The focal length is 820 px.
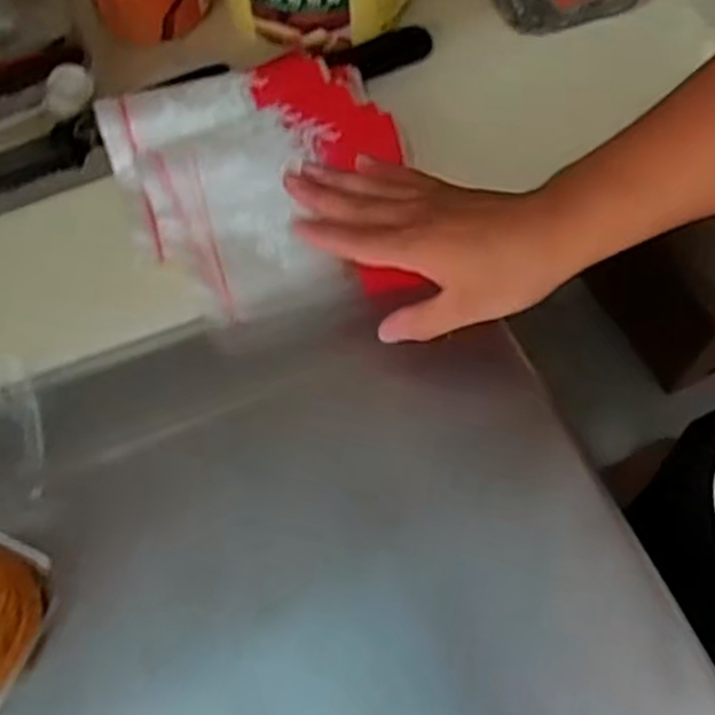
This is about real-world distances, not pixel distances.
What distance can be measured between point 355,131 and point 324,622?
0.295 metres

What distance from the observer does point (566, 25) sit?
22.82 inches

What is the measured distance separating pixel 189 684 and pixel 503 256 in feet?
0.905

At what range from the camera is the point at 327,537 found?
50.1 cm

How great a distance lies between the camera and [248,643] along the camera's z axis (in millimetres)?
464

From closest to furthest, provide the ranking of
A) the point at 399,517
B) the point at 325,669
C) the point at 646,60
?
the point at 325,669 < the point at 399,517 < the point at 646,60

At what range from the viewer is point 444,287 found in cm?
43.7

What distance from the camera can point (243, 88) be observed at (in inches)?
20.51

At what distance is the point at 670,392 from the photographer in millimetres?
1316

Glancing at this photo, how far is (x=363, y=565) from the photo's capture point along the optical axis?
0.494m

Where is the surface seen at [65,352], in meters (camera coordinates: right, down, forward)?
(-0.175, -0.004, 0.507)

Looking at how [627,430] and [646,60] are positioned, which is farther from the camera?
[627,430]

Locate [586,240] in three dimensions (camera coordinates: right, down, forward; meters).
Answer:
(0.116, -0.059, 0.406)

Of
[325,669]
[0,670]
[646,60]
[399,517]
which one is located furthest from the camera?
[646,60]

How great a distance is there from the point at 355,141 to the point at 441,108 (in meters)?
0.093

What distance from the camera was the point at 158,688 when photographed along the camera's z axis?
1.457 feet

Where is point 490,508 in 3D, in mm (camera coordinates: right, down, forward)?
(83, 93, 514)

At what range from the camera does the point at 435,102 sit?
0.571 meters

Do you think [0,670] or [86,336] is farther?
[86,336]

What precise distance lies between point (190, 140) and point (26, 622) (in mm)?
282

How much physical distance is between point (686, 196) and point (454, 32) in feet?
0.895

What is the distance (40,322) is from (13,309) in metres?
0.019

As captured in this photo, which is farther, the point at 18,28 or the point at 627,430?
the point at 627,430
